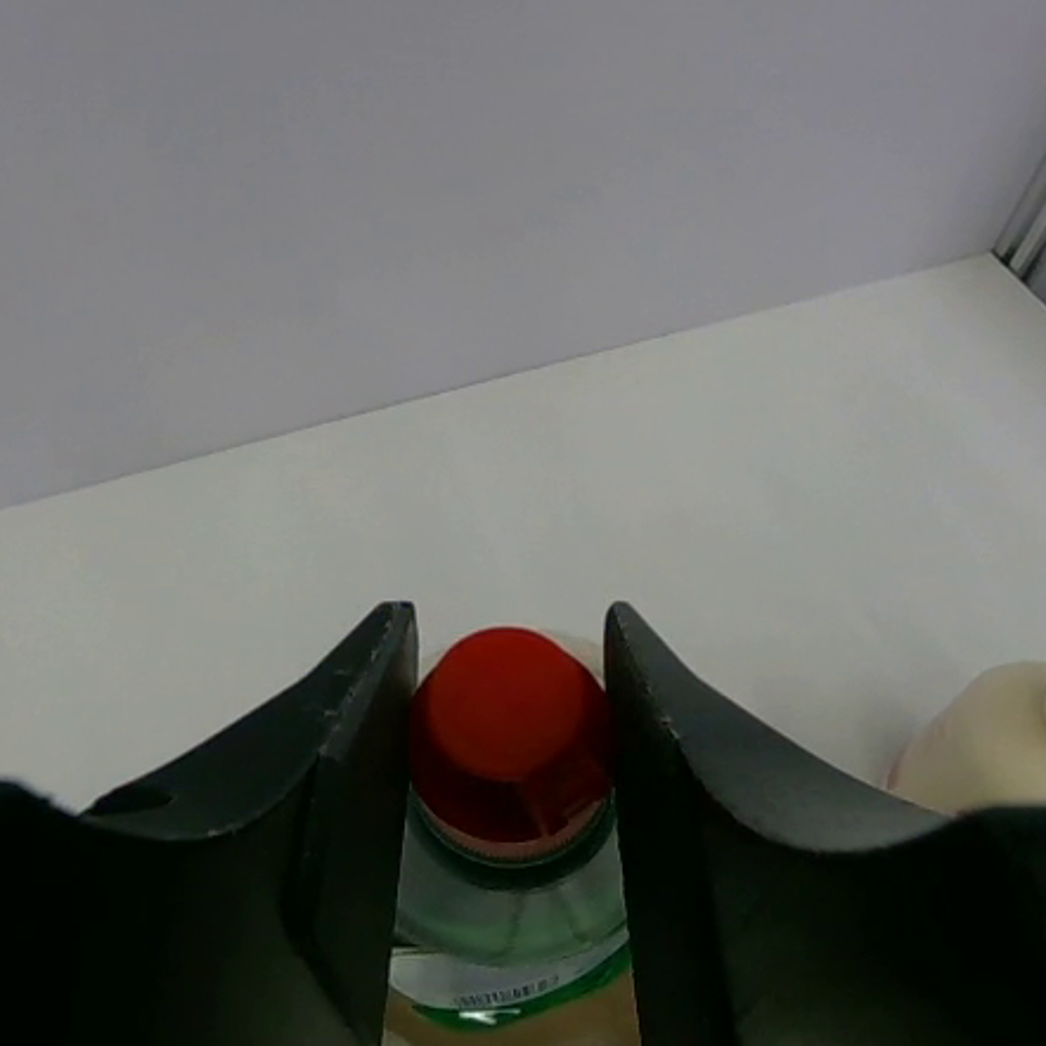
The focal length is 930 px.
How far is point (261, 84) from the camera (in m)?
0.432
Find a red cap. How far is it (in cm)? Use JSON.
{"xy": [512, 737], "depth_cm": 12.6}
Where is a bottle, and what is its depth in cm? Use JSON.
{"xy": [1037, 732], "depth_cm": 37.5}
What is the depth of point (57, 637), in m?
0.532
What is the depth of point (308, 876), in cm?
7.4
